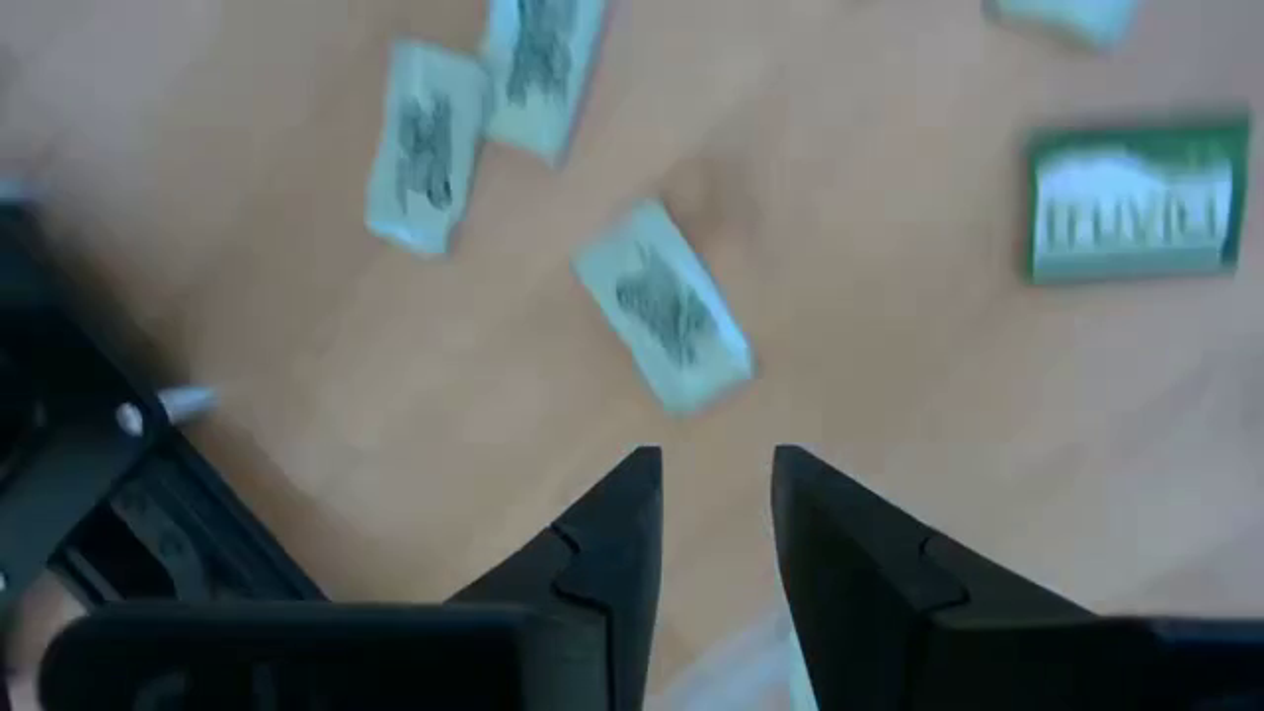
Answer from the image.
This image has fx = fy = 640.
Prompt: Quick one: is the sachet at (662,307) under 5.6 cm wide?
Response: Yes

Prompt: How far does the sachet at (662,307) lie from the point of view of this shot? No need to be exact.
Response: It's about 20 cm away.

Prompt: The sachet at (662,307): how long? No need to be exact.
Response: Approximately 6 cm.

